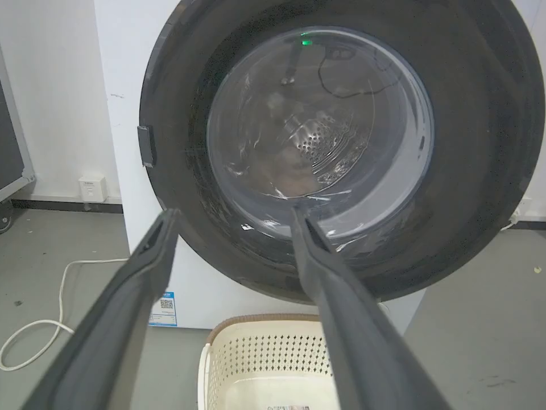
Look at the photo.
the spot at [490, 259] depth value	105.2 cm
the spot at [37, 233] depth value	93.5 cm
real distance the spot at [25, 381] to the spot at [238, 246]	53.9 cm
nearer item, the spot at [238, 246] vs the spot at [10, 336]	the spot at [238, 246]
